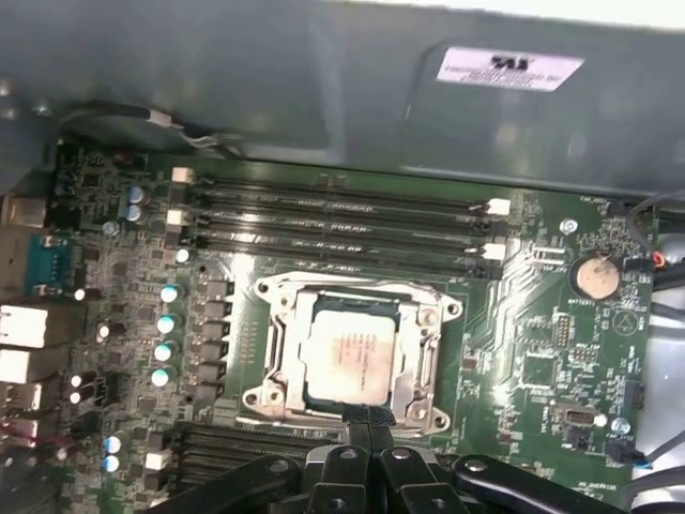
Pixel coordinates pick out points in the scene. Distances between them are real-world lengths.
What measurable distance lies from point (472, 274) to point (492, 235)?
0.024 meters

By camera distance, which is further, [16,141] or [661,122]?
[16,141]

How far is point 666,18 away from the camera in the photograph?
6.1 centimetres

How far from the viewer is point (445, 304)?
0.210 metres

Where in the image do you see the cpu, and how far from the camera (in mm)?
[353, 359], 205 mm

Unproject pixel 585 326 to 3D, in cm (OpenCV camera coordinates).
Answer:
(12.2, 3.1, 20.9)

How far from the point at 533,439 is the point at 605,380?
0.046 metres

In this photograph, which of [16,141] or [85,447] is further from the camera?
[85,447]

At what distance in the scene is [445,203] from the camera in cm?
20.8

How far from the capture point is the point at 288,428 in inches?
8.36

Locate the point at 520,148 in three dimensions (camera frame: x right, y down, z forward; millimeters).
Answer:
(67, -43, 157)

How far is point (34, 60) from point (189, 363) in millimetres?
144

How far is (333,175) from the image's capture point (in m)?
0.214

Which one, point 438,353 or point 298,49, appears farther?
point 438,353

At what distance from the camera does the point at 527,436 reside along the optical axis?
20.9 cm

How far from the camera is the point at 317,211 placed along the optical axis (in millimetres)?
212

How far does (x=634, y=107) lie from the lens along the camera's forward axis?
0.368ft

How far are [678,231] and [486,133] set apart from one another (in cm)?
15.3
